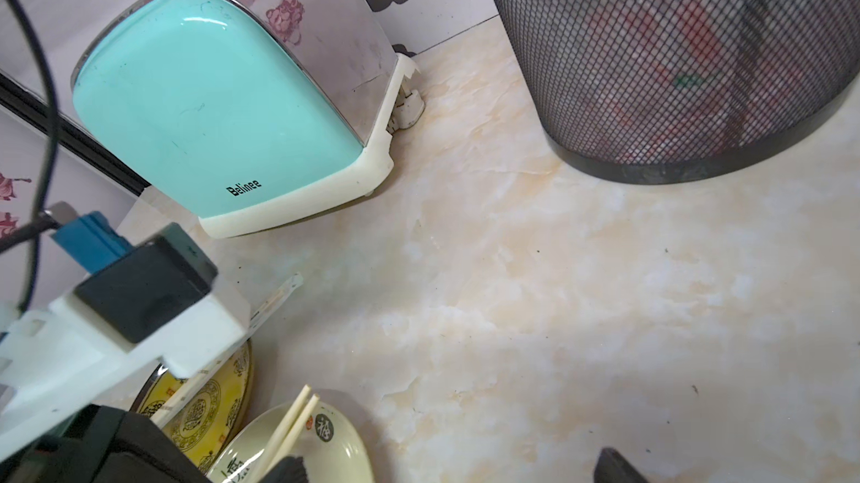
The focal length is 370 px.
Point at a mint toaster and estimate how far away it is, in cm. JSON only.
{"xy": [220, 105], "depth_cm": 29.0}
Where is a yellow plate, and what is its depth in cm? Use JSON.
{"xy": [220, 422], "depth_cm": 29.3}
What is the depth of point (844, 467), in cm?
13.7
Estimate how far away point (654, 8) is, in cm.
15.5
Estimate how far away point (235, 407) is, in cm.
29.2
